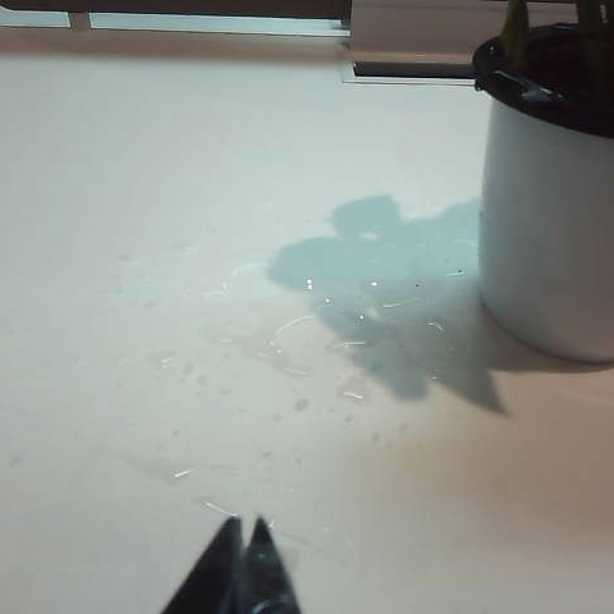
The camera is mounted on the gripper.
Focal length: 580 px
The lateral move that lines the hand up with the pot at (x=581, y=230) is 119mm right.
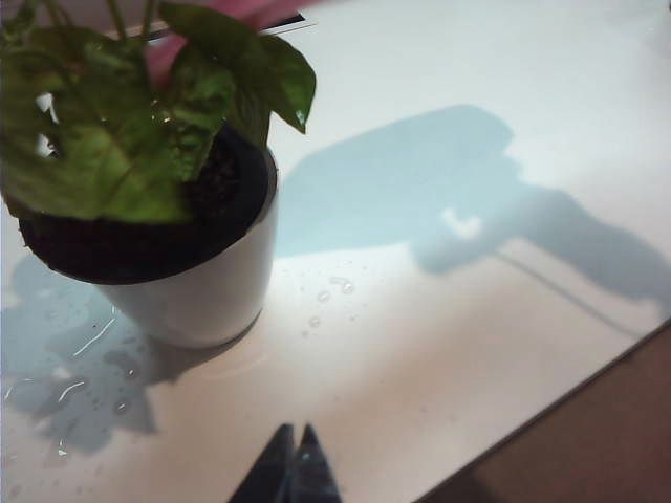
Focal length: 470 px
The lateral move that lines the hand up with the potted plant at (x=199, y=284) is 70mm left.
